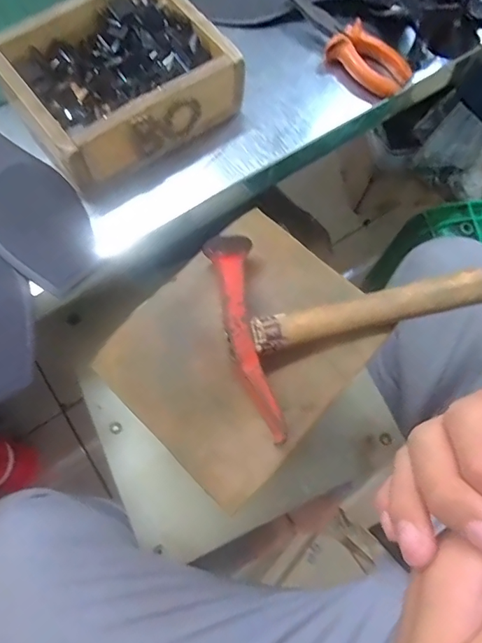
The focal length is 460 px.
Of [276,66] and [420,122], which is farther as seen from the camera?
[420,122]

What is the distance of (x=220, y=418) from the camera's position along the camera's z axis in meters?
0.32

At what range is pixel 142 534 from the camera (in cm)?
43.7

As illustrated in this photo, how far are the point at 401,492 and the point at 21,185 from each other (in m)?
0.39

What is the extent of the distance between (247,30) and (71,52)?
18.9cm

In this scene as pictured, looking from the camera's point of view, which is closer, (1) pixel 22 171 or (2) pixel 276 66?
(1) pixel 22 171

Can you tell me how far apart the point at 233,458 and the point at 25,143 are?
354 millimetres

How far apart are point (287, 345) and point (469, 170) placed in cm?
105.0

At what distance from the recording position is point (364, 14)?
50.1cm

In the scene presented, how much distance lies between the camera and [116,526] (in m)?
0.42

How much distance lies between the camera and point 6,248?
1.256 ft

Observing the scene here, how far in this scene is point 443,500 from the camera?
0.15m

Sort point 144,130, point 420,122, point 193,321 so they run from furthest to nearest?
point 420,122
point 144,130
point 193,321

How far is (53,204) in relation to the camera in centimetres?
40.5

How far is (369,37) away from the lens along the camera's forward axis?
477mm

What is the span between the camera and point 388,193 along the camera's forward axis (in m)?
1.29

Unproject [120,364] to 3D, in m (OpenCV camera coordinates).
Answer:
(-0.086, 0.031, 0.327)

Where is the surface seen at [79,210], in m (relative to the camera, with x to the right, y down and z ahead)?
(-0.144, -0.099, 0.409)

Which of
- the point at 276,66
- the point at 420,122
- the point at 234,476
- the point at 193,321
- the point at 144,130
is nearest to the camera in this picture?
the point at 234,476

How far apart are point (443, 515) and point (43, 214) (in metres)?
0.38

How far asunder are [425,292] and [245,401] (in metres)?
0.16

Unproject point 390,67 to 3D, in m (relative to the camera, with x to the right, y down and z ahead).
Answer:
(0.155, -0.263, 0.487)

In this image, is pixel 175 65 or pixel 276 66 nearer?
pixel 175 65
